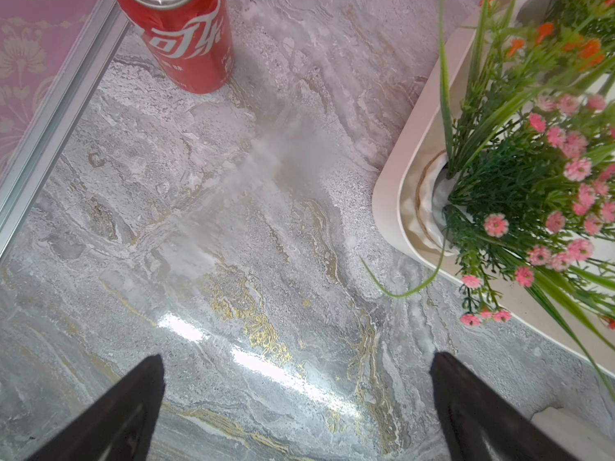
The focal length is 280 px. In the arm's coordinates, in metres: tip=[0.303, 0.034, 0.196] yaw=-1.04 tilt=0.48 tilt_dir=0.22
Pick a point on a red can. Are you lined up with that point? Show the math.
Red can: pixel (181, 27)
Spot straight below the gripper: (270, 262)
Offset right in the image ≈ -0.057 m
Offset up in the image ≈ 0.150 m
Image right, in the arm's axes = (cos(yaw), sin(yaw)) = (cos(-1.04), sin(-1.04)) = (0.506, -0.862)
Image up, in the arm's axes = (-sin(yaw), cos(yaw)) = (0.862, 0.506)
Move = offset right · image right + offset up · image up = -0.057 · (0.506, -0.862) + 0.150 · (0.862, 0.506) = (0.100, 0.125) m
New position = tip + move = (0.303, 0.034) + (0.100, 0.125) = (0.403, 0.159) m
Distance to move = √(0.100² + 0.125²) = 0.160 m
Lined up (within 0.02 m)? 0.160 ≥ 0.02, so no
